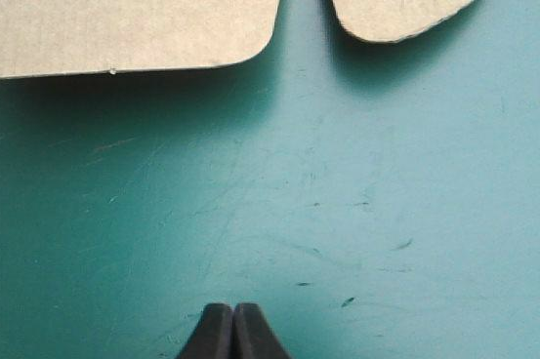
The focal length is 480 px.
How much approach distance remains between the fingertips and the bare teal-green cover at (354, 195) (cm)? Just the number.

8.9

Homework: in the wrist camera image, how far above or below the gripper axis is the bare teal-green cover at (354, 195) (cm)? Just the number. Positive means down.

-0.8

In this wrist-cam shot, is the bare teal-green cover at (354, 195) on the left or the right side of the fingers?

right

